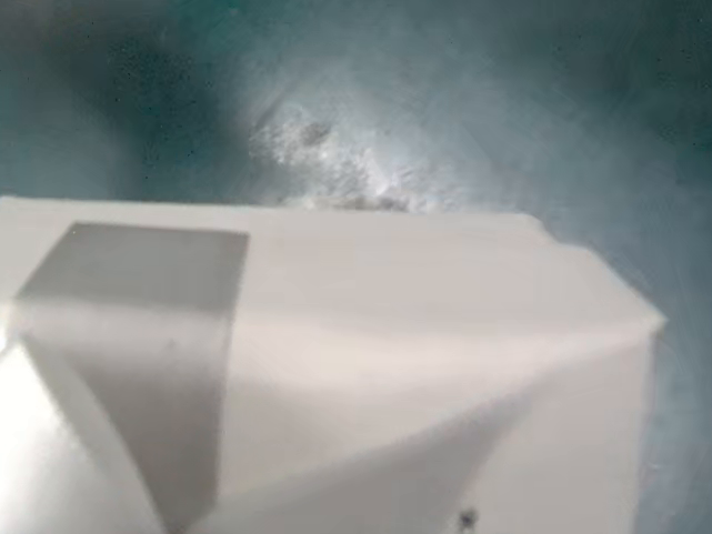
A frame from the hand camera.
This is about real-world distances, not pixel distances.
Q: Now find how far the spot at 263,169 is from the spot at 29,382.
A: Roughly 182 mm in a straight line.
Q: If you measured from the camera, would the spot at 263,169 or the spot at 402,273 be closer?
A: The spot at 402,273 is closest.
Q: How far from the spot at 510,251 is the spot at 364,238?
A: They're about 14 mm apart.
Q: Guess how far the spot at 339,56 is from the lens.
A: Looks like 221 mm.
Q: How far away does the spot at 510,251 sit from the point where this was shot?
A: Somewhere near 80 mm.
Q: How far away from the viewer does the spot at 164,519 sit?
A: About 68 mm from the camera.
